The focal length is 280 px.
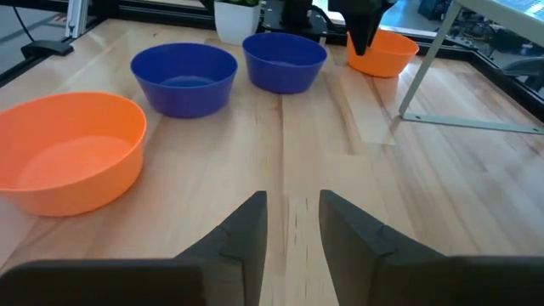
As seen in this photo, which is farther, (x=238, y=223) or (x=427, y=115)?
(x=427, y=115)

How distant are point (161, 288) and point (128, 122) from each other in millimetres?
251

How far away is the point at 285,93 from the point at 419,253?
333 mm

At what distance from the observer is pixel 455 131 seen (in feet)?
1.17

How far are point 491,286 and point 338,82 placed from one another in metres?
0.41

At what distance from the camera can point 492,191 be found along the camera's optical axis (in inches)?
11.02

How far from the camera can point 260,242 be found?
0.07 metres

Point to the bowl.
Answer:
[387, 52]

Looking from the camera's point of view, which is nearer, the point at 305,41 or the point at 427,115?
the point at 427,115

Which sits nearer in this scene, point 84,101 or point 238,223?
point 238,223

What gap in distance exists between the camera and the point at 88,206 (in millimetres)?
203

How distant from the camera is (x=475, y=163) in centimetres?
31.1

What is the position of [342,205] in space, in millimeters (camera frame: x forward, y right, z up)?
(90, 23, -16)

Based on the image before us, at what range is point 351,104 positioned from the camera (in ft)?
1.24

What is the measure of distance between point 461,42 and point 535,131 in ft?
0.96

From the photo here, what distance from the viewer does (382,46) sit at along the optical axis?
19.27 inches

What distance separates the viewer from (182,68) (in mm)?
370

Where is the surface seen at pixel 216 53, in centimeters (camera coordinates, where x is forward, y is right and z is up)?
(35.4, -6.9, 13.0)
